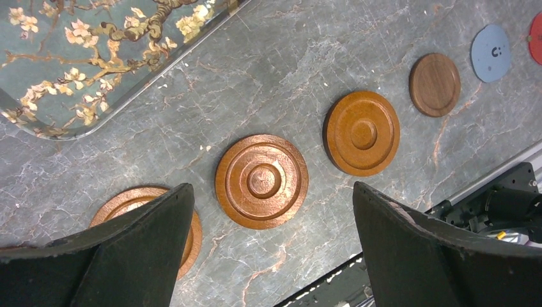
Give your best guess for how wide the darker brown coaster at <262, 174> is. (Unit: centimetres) 10.8
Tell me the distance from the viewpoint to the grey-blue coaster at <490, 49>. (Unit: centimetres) 42.3
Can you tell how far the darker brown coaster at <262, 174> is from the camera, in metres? 0.317
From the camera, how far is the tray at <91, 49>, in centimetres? 26.2
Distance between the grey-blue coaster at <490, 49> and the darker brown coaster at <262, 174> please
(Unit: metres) 0.407
